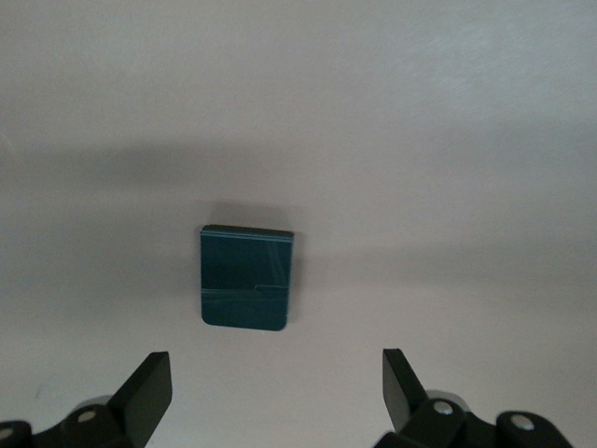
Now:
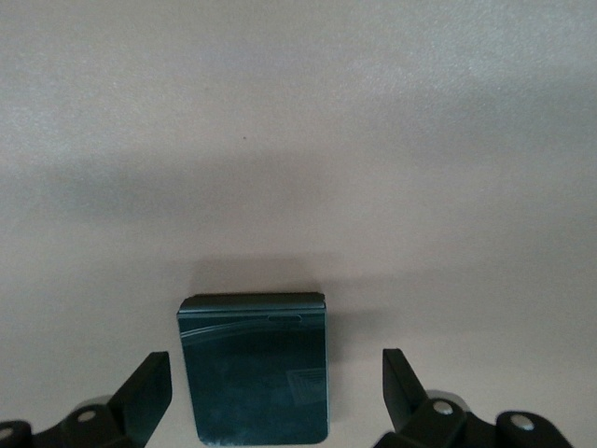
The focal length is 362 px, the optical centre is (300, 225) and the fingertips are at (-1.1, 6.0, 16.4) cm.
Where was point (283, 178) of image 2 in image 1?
[277, 157]
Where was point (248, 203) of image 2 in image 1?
[253, 170]
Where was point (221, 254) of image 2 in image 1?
[231, 199]
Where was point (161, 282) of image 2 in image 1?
[189, 213]
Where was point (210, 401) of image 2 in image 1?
[212, 294]
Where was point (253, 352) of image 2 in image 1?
[244, 263]
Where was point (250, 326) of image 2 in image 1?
[245, 245]
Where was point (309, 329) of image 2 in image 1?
[281, 251]
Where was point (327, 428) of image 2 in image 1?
[285, 322]
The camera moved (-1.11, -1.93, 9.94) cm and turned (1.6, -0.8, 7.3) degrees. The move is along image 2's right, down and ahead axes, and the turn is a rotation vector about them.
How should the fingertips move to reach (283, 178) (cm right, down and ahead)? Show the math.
In image 1: (277, 157)
Lens distortion: small
With the camera's turn undone = (277, 157) rotated by (-1.6, 0.8, -7.3) degrees = (274, 171)
Parallax in x = 274 − 283 = -9 px, too small to triangulate
Depth ≈ 16.5 cm
Right of the camera = (x − centre x) × depth ÷ focal length = (283 − 300) × 16.5 ÷ 362 = -0.8 cm
Down from the camera = (y − centre y) × depth ÷ focal length = (178 − 225) × 16.5 ÷ 362 = -2.1 cm
Offset = (right, down, depth) − fingertips = (-0.8, -2.1, 16.5) − (-1.1, 6.0, 16.4) = (0.3, -8.1, 0.1) cm
Would closing now pinch that exact spot? no
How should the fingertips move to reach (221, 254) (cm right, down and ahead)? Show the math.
In image 1: (231, 199)
Lens distortion: small
With the camera's turn undone = (231, 199) rotated by (-1.6, 0.8, -7.3) degrees = (234, 218)
Parallax in y = 218 − 254 = -36 px
Pixels from centre = 218 − 225 = -7 px
Depth = (focal length × move down − pixels from centre × move ahead) ÷ parallax = (362 × (-1.93) − (-7) × 9.94) ÷ (-36) = (-698.66 − (-69.58)) ÷ (-36) = -629.08 ÷ (-36) = 17.5 cm
Right of the camera = (x − centre x) × depth ÷ focal length = (221 − 300) × 17.5 ÷ 362 = -3.8 cm
Down from the camera = (y − centre y) × depth ÷ focal length = (254 − 225) × 17.5 ÷ 362 = 1.4 cm
Offset = (right, down, depth) − fingertips = (-3.8, 1.4, 17.5) − (-1.1, 6.0, 16.4) = (-2.7, -4.6, 1.1) cm
Would closing now pinch that exact spot? no
